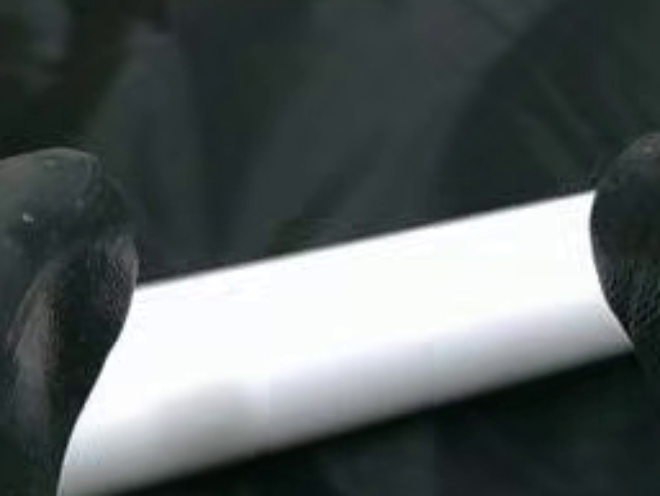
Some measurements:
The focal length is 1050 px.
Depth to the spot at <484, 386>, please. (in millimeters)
It's about 214 millimeters away.
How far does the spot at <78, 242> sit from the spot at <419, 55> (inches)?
I get 10 inches.
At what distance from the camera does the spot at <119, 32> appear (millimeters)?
The spot at <119, 32> sits about 356 millimeters away.
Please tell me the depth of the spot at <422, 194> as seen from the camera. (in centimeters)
Roughly 27 centimeters.
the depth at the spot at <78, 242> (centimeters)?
About 8 centimeters.
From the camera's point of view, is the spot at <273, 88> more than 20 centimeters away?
yes
